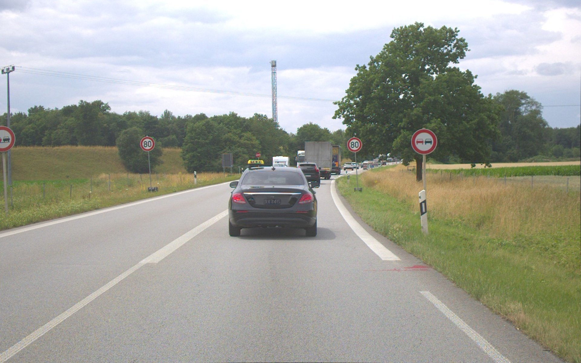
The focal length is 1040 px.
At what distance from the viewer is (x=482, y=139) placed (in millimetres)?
73422

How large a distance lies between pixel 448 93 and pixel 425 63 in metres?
2.82

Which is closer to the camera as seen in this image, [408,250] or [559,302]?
[559,302]

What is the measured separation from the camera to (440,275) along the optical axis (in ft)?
45.3

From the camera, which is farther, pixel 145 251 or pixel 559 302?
pixel 145 251

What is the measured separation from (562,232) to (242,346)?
1683cm

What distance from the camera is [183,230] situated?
76.7 feet

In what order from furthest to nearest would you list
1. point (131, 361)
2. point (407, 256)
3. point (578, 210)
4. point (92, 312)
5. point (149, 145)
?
point (149, 145) > point (578, 210) > point (407, 256) > point (92, 312) > point (131, 361)

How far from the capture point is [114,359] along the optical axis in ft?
26.0

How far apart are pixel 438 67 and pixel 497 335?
221ft

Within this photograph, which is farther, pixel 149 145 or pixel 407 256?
pixel 149 145

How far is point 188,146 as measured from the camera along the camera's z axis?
53.5 meters

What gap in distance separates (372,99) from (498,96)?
31.8ft

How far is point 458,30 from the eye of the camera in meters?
76.5

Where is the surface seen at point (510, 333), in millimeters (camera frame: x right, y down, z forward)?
(1997, 1388, 9327)

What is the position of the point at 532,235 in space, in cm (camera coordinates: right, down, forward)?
(569, 132, 2415)

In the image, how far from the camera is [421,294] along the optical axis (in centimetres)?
1196

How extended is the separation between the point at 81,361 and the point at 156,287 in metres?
4.68

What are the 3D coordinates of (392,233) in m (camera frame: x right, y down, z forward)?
(2.23, 1.17, 22.14)

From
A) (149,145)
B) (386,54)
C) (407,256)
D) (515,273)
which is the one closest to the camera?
(515,273)

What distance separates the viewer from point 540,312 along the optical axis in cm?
986

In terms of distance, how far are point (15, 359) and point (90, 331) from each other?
1.34 meters

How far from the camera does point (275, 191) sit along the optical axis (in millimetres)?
19974
